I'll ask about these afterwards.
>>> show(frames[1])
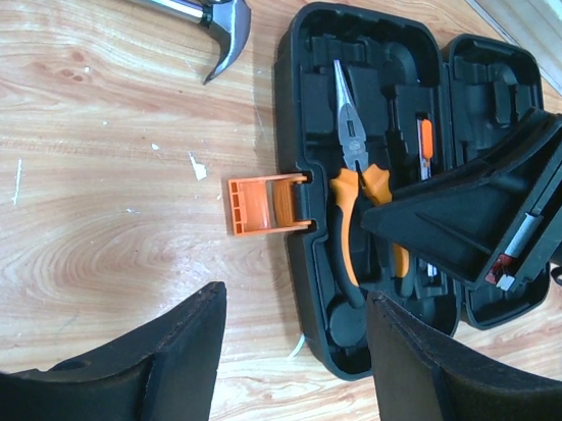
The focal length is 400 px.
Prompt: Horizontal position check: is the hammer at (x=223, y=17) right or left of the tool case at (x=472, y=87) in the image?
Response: left

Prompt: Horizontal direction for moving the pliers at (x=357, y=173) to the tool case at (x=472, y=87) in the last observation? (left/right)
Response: right

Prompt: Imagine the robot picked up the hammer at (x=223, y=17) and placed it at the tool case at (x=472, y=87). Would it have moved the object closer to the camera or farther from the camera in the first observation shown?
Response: farther

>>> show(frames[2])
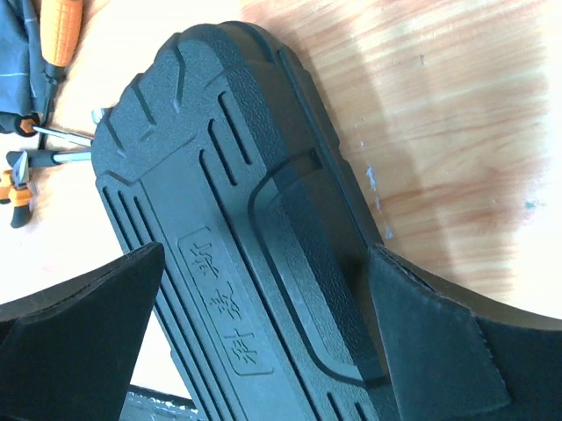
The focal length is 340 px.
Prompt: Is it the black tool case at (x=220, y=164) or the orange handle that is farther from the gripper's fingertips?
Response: the orange handle

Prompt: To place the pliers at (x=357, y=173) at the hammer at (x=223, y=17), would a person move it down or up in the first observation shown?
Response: up

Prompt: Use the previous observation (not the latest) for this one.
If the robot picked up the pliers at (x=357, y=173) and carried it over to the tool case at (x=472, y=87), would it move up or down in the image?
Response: up

